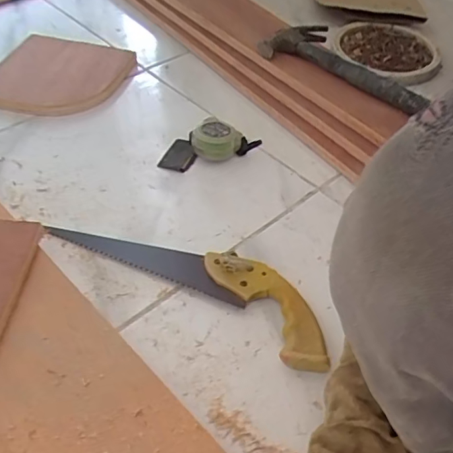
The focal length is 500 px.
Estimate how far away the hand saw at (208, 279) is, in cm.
61.3
